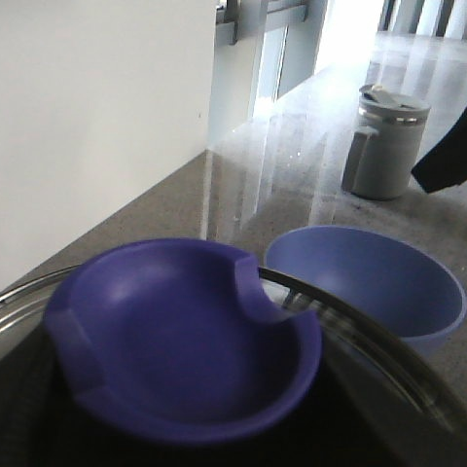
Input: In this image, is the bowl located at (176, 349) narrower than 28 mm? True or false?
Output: false
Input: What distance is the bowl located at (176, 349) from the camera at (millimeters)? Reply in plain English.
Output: In this image, the depth of the bowl located at (176, 349) is roughly 113 mm.
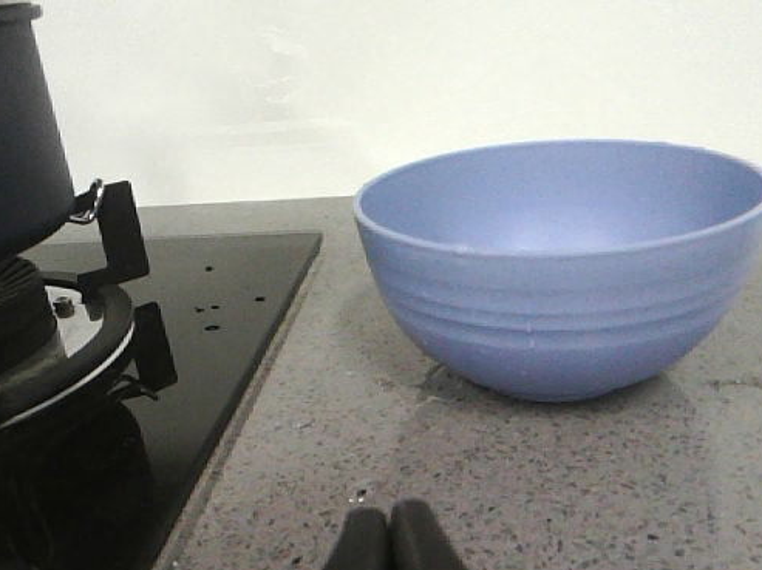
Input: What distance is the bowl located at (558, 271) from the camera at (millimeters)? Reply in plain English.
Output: In this image, the depth of the bowl located at (558, 271) is roughly 218 mm.
